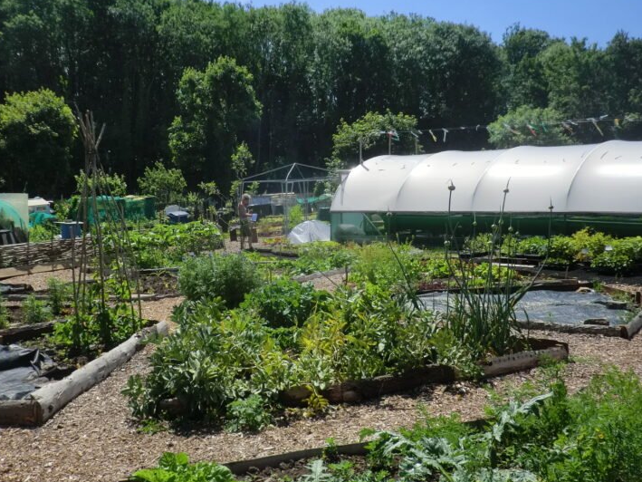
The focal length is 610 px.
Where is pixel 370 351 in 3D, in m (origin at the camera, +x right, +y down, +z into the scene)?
(0.42, 0.94, 5.19)

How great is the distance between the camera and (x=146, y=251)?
457 inches

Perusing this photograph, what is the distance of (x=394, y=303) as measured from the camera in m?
5.61

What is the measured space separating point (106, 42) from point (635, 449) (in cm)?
3971

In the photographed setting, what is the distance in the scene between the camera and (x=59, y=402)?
189 inches

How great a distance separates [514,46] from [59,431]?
63.9m

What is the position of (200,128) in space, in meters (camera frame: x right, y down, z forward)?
(-6.10, -5.70, 30.85)

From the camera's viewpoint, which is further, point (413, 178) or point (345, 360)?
point (413, 178)

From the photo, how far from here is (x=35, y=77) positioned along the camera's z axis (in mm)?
35256

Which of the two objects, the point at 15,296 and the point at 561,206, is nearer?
the point at 15,296

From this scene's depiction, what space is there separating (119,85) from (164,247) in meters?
28.8

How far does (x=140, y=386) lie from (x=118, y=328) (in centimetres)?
202

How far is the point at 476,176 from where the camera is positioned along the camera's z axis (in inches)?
609

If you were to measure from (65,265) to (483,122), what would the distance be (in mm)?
35569

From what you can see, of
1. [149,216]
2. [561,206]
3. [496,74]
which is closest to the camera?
[561,206]

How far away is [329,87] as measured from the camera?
41504 millimetres

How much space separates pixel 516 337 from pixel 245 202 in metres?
12.9

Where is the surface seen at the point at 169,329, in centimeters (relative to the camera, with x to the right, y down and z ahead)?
(-177, 103, 709)

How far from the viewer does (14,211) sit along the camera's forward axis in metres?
16.6

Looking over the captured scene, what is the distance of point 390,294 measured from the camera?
20.1ft

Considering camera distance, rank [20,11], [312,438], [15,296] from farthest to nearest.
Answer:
[20,11] > [15,296] > [312,438]

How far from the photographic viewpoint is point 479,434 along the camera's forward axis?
334 cm

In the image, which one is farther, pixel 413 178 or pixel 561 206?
pixel 413 178
